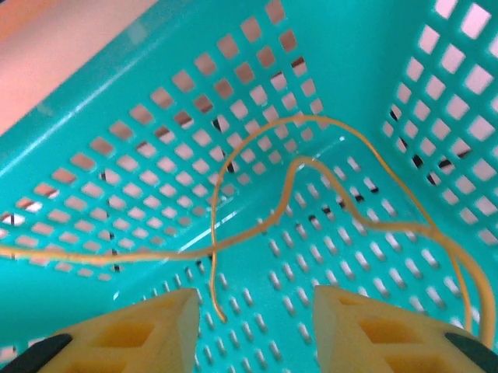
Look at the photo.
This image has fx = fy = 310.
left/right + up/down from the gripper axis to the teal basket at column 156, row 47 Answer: left: 0.033 metres, then up: 0.070 metres
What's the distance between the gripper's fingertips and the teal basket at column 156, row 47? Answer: 0.089 metres
